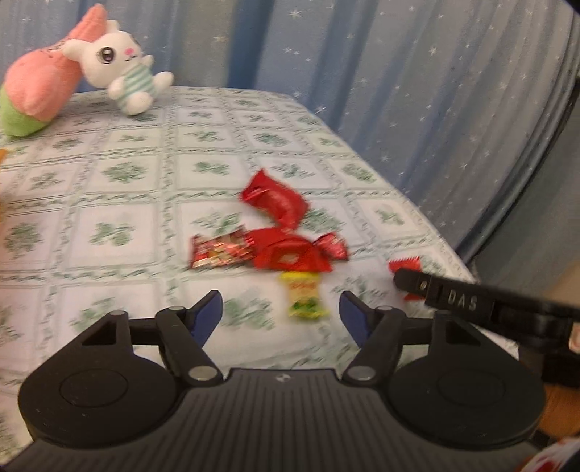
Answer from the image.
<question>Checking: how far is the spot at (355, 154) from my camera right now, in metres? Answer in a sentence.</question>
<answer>The distance between the lens and the spot at (355, 154) is 0.421 m.</answer>
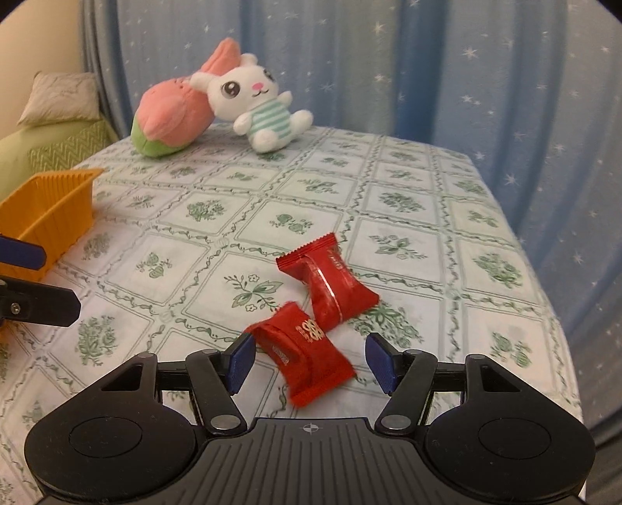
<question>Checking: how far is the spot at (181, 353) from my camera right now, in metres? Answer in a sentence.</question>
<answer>The distance between the lens and the spot at (181, 353) is 0.173 m.</answer>
